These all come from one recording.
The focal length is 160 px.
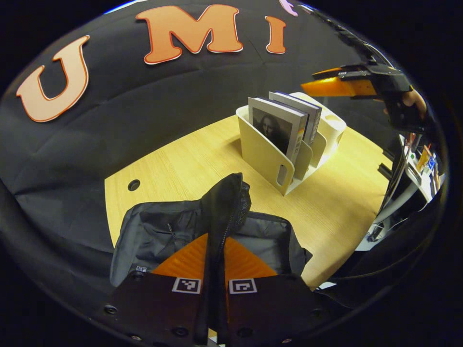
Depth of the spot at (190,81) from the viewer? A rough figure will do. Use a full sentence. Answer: The range from the camera to the spot at (190,81) is 18 in.
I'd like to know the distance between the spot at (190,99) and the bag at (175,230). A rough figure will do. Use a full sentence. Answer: A string stretched from the spot at (190,99) to the bag at (175,230) would measure 21 in.
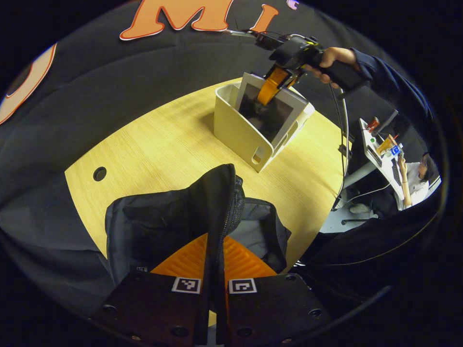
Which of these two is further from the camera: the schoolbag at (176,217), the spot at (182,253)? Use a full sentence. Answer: Given the schoolbag at (176,217) and the spot at (182,253), the farther one from the lens is the schoolbag at (176,217).
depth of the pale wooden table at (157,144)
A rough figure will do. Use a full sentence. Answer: The image puts the pale wooden table at (157,144) at a depth of 19 in.
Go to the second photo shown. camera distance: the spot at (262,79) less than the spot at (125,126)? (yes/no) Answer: yes
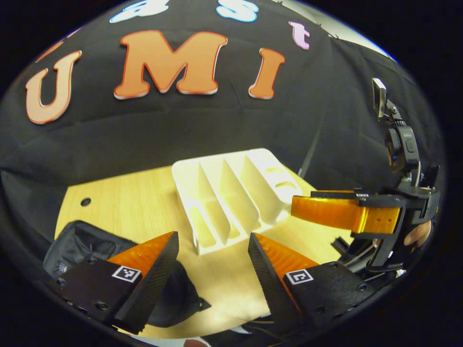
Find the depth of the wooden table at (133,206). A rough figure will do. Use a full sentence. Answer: The depth of the wooden table at (133,206) is 18 in.
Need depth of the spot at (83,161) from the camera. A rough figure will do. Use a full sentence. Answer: From the look of it, the spot at (83,161) is 17 in from the camera.
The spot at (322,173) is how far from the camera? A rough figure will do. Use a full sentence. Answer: Seen from the camera, the spot at (322,173) lies at a depth of 41 in.
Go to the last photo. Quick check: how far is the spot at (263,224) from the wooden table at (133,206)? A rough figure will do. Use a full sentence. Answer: The real-world distance between the spot at (263,224) and the wooden table at (133,206) is approximately 19 in.
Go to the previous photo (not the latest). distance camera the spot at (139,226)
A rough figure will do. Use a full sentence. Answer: The range from the camera to the spot at (139,226) is 11 in.
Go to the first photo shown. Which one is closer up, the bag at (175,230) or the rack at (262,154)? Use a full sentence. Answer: Comparing how far the bag at (175,230) and the rack at (262,154) are from the camera, the nearer is the bag.
